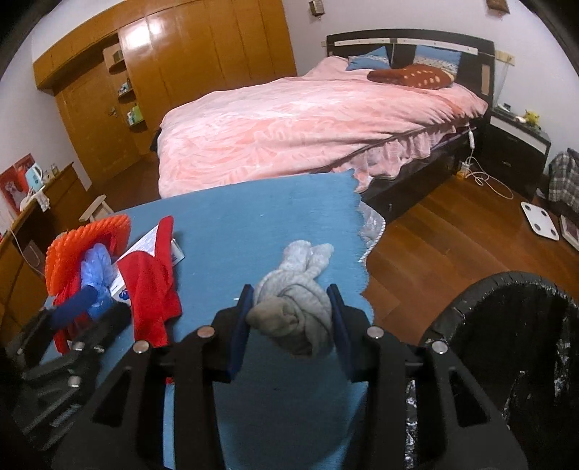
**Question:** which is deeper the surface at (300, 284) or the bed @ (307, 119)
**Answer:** The bed @ (307, 119)

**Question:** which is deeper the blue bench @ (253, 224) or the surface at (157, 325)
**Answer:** The blue bench @ (253, 224)

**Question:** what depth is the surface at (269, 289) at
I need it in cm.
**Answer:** 10 centimeters

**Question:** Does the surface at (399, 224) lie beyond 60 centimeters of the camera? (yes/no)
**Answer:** Yes

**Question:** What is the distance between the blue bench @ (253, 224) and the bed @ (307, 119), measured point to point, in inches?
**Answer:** 17 inches

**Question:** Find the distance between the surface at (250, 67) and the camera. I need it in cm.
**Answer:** 238 centimeters

